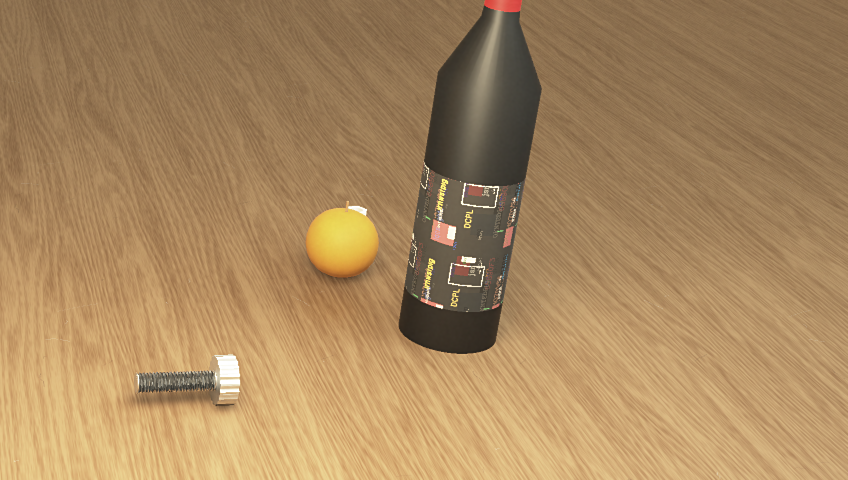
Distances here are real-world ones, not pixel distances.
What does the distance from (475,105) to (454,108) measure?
0.063 feet

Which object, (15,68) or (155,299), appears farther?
(15,68)

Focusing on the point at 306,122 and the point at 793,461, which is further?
the point at 306,122

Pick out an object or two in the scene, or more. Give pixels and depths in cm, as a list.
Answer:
- bolt (212,380): 111.9 cm

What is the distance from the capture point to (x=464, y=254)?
1243 mm

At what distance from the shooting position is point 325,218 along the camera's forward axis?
4.500 ft

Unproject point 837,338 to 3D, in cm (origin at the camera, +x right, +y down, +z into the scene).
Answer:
(40.2, 9.6, 143.7)

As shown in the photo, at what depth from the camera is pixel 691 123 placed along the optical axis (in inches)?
82.67

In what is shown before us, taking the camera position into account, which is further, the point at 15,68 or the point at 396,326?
the point at 15,68

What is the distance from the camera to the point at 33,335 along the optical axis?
1191 millimetres

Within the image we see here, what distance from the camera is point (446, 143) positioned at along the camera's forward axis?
122.0 centimetres

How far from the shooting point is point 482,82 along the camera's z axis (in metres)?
1.19

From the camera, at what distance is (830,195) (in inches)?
73.82

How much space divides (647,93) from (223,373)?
4.121 ft

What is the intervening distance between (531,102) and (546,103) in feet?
2.88

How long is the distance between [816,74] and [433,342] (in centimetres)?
145.5

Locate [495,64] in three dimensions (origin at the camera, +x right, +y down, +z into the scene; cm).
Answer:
(5.8, -14.2, 119.6)

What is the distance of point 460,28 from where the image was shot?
244.2cm
